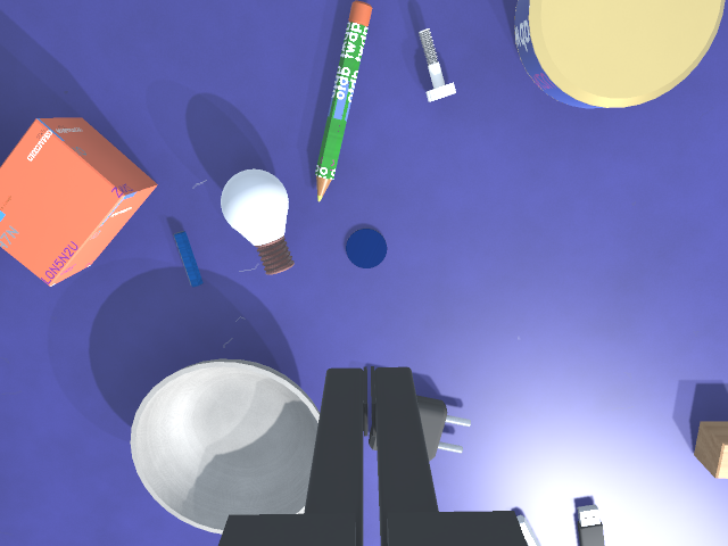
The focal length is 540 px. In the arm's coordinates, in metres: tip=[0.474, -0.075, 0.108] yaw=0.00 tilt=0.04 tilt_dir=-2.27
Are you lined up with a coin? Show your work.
Coin: pixel (366, 248)
Going straight down, the gripper lands at: (373, 251)
Gap right in the picture ≈ -0.004 m
Gap up in the picture ≈ 0.001 m
Picture right, in the arm's axes = (cos(yaw), sin(yaw)) = (cos(0.00), sin(0.00)) = (1.000, 0.000)
Picture up, in the arm's axes = (-sin(yaw), cos(yaw)) = (0.000, 1.000)
Move = gap right × picture right + gap up × picture up = -0.004 × (1.000, 0.000) + 0.001 × (0.000, 1.000) = (-0.004, 0.001) m
Goal = tip + move = (0.474, -0.075) + (-0.004, 0.001) = (0.470, -0.074) m
Length of the move = √((-0.004)² + 0.001²) = 0.004 m
Lined up (within 0.02 m)? 0.004 < 0.02, so yes
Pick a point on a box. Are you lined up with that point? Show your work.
Box: pixel (65, 197)
Going straight down, the gripper lands at: (373, 251)
Gap right in the picture ≈ -0.147 m
Gap up in the picture ≈ 0.039 m
Picture right, in the arm's axes = (cos(yaw), sin(yaw)) = (cos(0.00), sin(0.00)) = (1.000, 0.000)
Picture up, in the arm's axes = (-sin(yaw), cos(yaw)) = (0.000, 1.000)
Move = gap right × picture right + gap up × picture up = -0.147 × (1.000, 0.000) + 0.039 × (0.000, 1.000) = (-0.147, 0.039) m
Goal = tip + move = (0.474, -0.075) + (-0.147, 0.039) = (0.327, -0.036) m
Length of the move = √((-0.147)² + 0.039²) = 0.152 m
Lined up (within 0.02 m)? 0.152 ≥ 0.02, so no
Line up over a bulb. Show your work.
Bulb: pixel (259, 215)
Going straight down, the gripper lands at: (373, 251)
Gap right in the picture ≈ -0.056 m
Gap up in the picture ≈ 0.027 m
Picture right, in the arm's axes = (cos(yaw), sin(yaw)) = (cos(0.00), sin(0.00)) = (1.000, 0.000)
Picture up, in the arm's axes = (-sin(yaw), cos(yaw)) = (0.000, 1.000)
Move = gap right × picture right + gap up × picture up = -0.056 × (1.000, 0.000) + 0.027 × (0.000, 1.000) = (-0.056, 0.027) m
Goal = tip + move = (0.474, -0.075) + (-0.056, 0.027) = (0.418, -0.048) m
Length of the move = √((-0.056)² + 0.027²) = 0.062 m
Already lined up (within 0.02 m)? 0.062 ≥ 0.02, so no
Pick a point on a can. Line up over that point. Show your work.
Can: pixel (613, 47)
Going straight down, the gripper lands at: (373, 251)
Gap right in the picture ≈ 0.108 m
Gap up in the picture ≈ 0.100 m
Picture right, in the arm's axes = (cos(yaw), sin(yaw)) = (cos(0.00), sin(0.00)) = (1.000, 0.000)
Picture up, in the arm's axes = (-sin(yaw), cos(yaw)) = (0.000, 1.000)
Move = gap right × picture right + gap up × picture up = 0.108 × (1.000, 0.000) + 0.100 × (0.000, 1.000) = (0.108, 0.100) m
Goal = tip + move = (0.474, -0.075) + (0.108, 0.100) = (0.582, 0.025) m
Length of the move = √(0.108² + 0.100²) = 0.147 m
Already lined up (within 0.02 m)? 0.147 ≥ 0.02, so no
